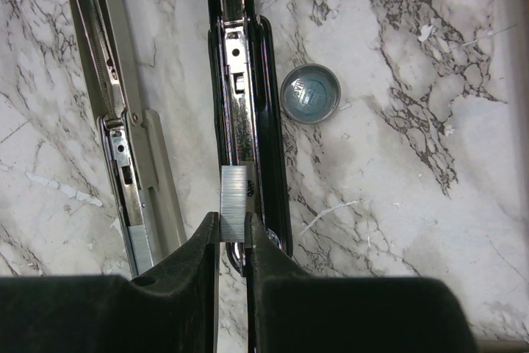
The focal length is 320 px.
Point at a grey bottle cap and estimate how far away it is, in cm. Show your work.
Pixel: (311, 87)
Opposite edges: (281, 94), (340, 94)
Span in pixels = 340 - 281 = 59 px
Physical span ≈ 3.2 cm
Depth = focal length × physical span / span in pixels = 320 × 3.2 / 59 = 17.4 cm
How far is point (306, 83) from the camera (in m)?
0.17
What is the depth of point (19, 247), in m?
0.23
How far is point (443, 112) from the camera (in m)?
0.18
